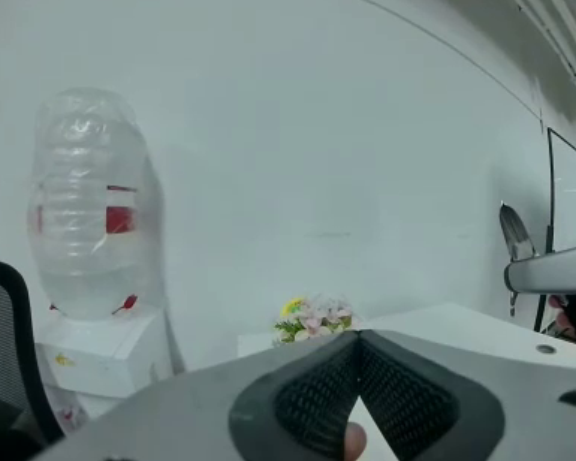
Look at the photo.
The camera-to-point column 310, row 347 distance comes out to 0.09m.
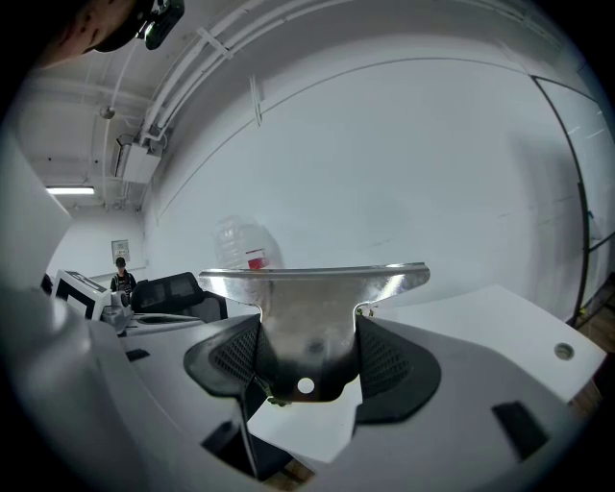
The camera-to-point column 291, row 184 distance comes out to 0.81m.
